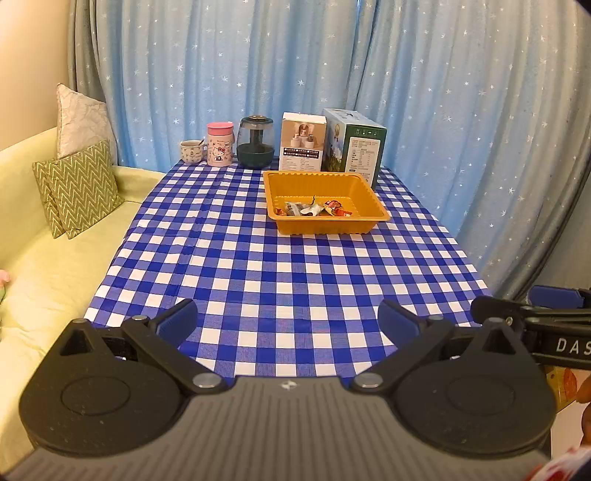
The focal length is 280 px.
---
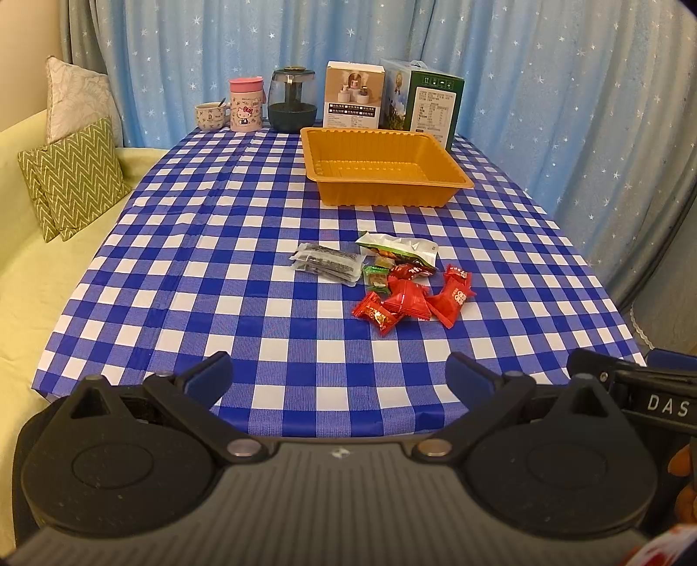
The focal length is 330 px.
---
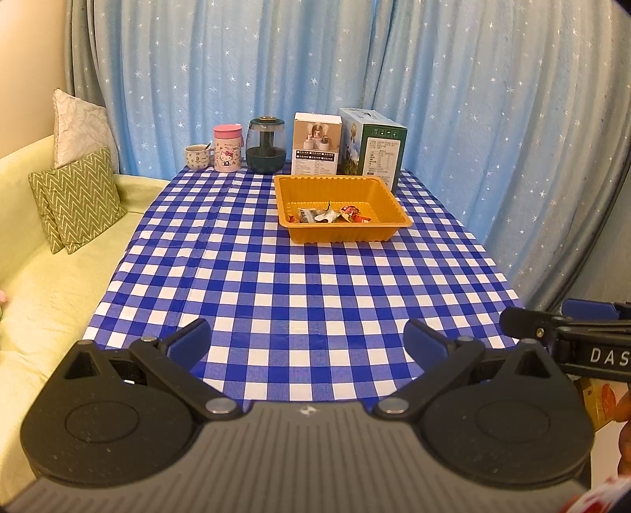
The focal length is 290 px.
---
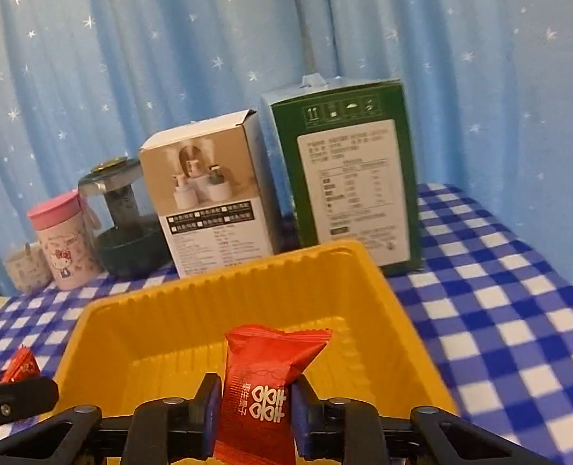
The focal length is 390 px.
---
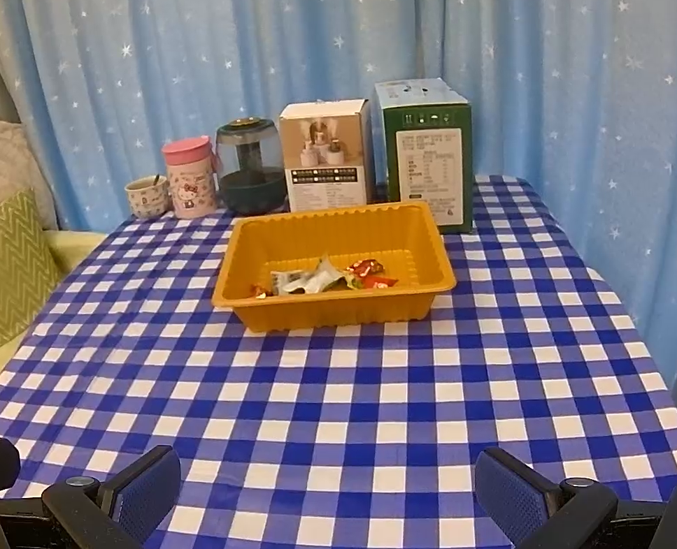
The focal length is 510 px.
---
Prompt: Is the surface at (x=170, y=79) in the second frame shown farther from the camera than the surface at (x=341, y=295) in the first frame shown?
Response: yes

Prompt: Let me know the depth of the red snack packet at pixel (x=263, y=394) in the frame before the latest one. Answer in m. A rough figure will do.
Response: ~0.12 meters

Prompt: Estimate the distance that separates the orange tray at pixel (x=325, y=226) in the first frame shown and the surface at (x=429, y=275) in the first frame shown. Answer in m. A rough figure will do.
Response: ~0.25 meters

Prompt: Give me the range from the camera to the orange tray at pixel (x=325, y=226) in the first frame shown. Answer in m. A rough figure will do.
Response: ~0.60 meters

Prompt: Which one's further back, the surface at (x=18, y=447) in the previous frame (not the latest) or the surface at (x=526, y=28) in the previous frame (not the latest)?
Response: the surface at (x=526, y=28) in the previous frame (not the latest)

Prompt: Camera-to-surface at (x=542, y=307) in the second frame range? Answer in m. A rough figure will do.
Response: ~0.38 meters

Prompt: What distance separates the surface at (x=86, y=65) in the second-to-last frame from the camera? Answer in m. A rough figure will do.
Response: ~0.72 meters

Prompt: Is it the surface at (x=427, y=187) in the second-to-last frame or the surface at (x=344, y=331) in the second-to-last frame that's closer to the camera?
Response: the surface at (x=344, y=331) in the second-to-last frame

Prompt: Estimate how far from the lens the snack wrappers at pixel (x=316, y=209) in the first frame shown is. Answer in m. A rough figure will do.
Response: ~0.65 meters

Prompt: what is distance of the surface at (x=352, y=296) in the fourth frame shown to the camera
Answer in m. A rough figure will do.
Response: ~0.35 meters

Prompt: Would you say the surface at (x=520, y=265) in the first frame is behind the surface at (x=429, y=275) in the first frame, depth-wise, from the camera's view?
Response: yes

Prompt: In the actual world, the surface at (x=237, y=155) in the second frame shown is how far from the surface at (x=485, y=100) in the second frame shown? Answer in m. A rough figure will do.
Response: ~0.78 meters

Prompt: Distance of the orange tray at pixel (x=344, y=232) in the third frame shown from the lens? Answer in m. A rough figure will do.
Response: ~0.59 meters

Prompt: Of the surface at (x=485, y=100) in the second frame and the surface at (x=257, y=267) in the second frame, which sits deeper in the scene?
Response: the surface at (x=485, y=100) in the second frame

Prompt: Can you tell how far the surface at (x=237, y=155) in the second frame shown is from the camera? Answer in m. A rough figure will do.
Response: ~0.62 meters

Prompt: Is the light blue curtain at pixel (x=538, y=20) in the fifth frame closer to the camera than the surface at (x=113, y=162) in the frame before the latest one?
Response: no

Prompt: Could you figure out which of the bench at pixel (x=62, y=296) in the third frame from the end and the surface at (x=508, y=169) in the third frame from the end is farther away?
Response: the surface at (x=508, y=169) in the third frame from the end

